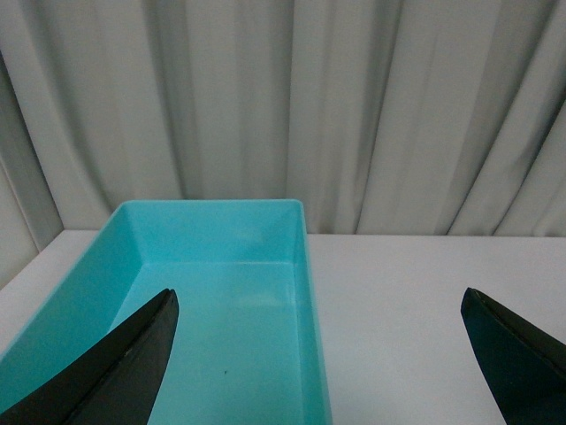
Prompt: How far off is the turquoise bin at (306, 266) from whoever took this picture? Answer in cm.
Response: 36.0 cm

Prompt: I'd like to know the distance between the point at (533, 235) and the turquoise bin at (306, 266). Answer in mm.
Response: 467 mm

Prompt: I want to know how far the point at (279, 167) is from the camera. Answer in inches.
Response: 20.9 in

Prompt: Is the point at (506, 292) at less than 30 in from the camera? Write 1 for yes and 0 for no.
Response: 1

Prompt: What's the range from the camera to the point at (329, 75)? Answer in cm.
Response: 45.0 cm

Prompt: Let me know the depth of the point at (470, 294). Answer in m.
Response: 0.097 m

